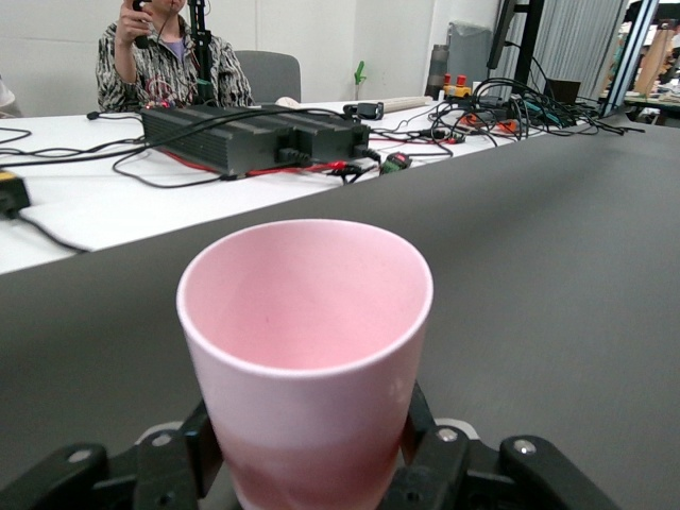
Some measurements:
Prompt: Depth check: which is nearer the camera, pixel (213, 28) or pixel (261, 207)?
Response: Pixel (261, 207).

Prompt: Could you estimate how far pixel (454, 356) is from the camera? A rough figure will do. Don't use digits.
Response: Twenty-four centimetres.

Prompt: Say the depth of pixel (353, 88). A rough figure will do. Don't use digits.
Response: Two hundred eighty-one centimetres.

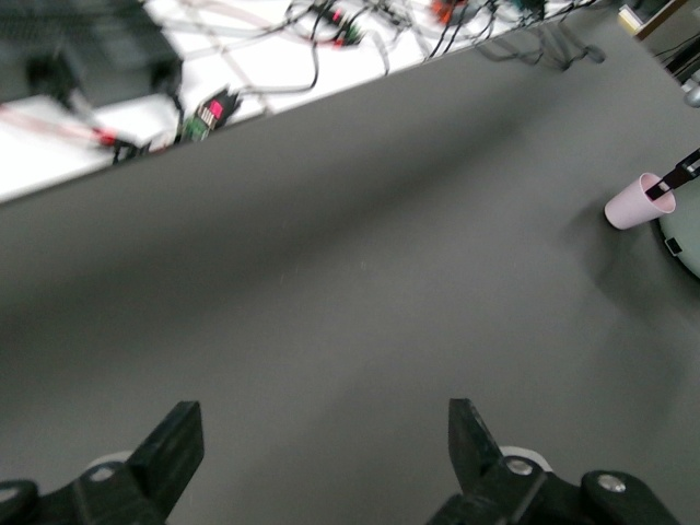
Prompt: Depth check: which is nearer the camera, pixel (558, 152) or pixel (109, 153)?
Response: Pixel (109, 153).

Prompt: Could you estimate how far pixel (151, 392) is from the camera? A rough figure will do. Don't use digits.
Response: Thirty-nine centimetres.

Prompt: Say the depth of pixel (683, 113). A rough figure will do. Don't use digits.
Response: One hundred nine centimetres.

